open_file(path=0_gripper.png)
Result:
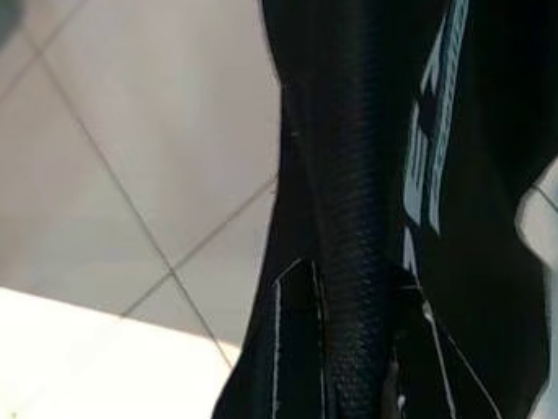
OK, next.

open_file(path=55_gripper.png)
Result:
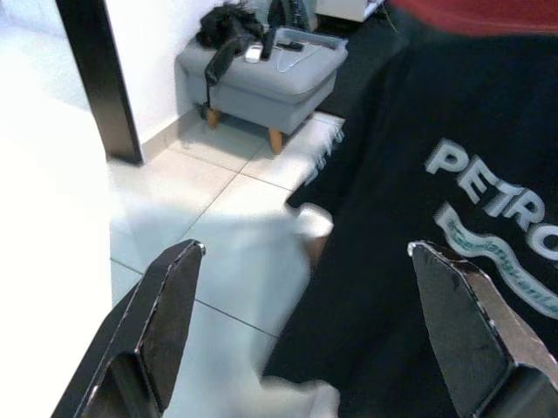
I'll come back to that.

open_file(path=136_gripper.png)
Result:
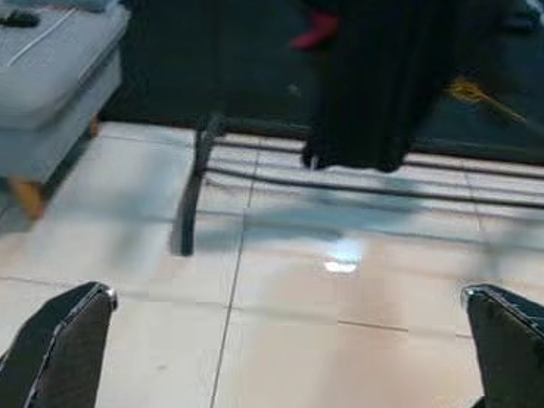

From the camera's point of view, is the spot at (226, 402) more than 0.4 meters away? Yep
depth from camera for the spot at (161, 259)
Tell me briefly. Roughly 1.211 meters.
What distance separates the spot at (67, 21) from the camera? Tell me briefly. The camera is 1.252 meters from the spot at (67, 21).
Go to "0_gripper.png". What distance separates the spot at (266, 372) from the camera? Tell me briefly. The spot at (266, 372) sits about 0.074 meters away.
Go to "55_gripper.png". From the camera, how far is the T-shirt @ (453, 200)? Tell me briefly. Around 0.331 meters.
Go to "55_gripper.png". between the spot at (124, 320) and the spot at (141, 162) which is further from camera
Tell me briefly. The more distant is the spot at (141, 162).
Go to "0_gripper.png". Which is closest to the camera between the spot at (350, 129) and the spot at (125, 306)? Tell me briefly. Pretty sure it's the spot at (350, 129).
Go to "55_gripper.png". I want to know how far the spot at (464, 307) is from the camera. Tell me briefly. Looks like 0.081 meters.
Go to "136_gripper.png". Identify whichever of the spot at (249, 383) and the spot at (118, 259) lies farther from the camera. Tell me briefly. Looks like the spot at (118, 259).
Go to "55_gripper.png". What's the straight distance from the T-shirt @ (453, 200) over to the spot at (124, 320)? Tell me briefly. ~0.324 meters
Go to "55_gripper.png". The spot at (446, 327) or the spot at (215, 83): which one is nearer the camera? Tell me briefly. Pretty sure it's the spot at (446, 327).
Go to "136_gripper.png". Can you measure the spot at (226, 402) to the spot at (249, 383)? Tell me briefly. About 0.056 meters.
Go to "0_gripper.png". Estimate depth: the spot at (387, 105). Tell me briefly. 0.087 meters from the camera.
